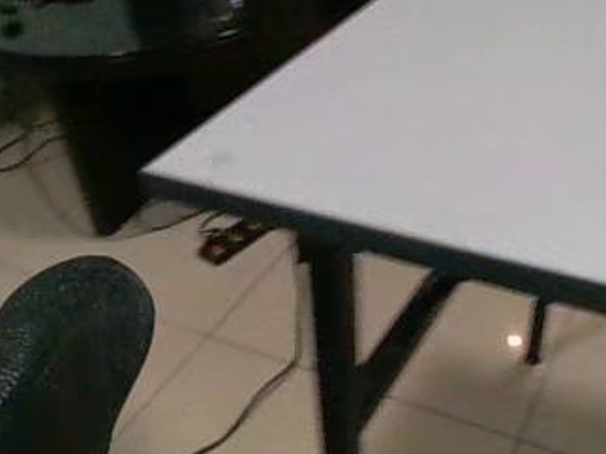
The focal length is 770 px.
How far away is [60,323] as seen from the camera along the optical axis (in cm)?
7.8

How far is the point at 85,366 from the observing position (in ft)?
0.261

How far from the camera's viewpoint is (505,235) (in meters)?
0.351

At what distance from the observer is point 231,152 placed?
421 mm

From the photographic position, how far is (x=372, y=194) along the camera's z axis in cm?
38.6

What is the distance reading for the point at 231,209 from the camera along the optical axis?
15.36 inches

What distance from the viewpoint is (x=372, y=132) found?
0.435 metres
